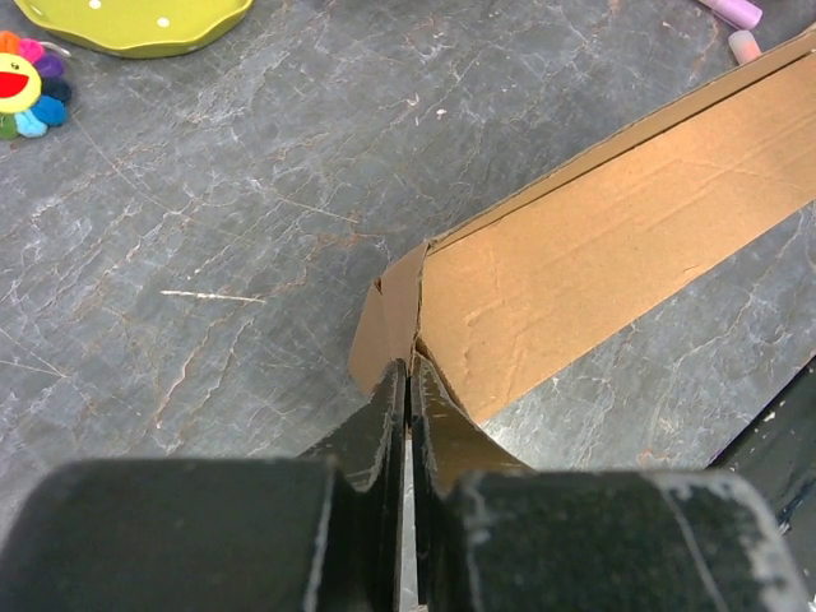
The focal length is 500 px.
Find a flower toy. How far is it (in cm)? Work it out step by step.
Pixel: (35, 94)
Edges: (35, 41), (35, 137)
Apparent span = 137 - 41 = 96 px
Physical span ≈ 6.5 cm
Depth = focal length · physical span / apparent span = 500 · 6.5 / 96 = 33.9 cm
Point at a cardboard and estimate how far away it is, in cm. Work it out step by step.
Pixel: (505, 298)
Edges: (560, 168), (652, 306)
Apparent span = √((652 - 560)² + (306 - 168)²) = 166 px
Physical span ≈ 6.4 cm
Depth = focal length · physical span / apparent span = 500 · 6.4 / 166 = 19.3 cm
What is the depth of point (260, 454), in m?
0.320
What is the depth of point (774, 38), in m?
0.513
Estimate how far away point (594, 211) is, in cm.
19.5
